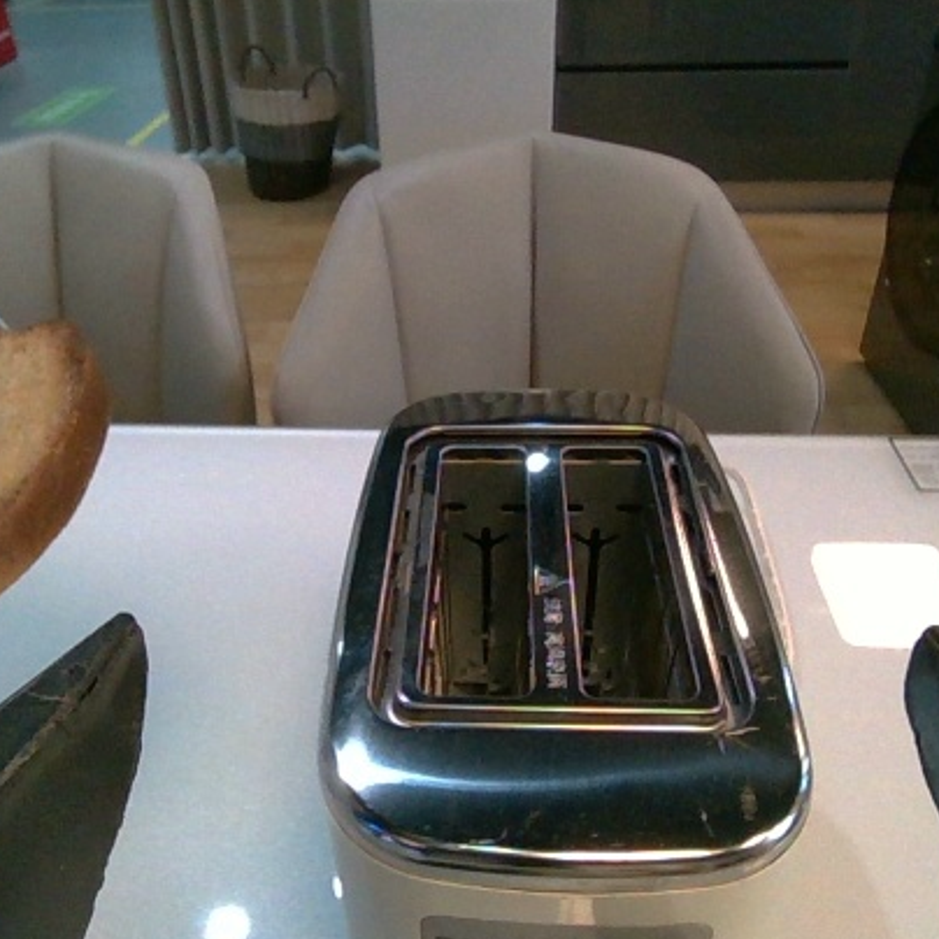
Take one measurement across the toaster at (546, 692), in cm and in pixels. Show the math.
True size ≈ 15.1 cm
Edges: (326, 692), (793, 692)
Apparent size = 793 - 326 = 467 px
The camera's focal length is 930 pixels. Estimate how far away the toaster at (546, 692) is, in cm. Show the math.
Depth = focal length · true size / apparent size = 930 · 15.1 / 467 = 30.1 cm
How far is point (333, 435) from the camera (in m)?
0.801
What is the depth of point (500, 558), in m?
0.440
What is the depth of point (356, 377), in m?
0.861
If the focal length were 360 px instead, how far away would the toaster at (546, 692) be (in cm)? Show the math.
Depth = focal length · true size / apparent size = 360 · 15.1 / 467 = 11.6 cm
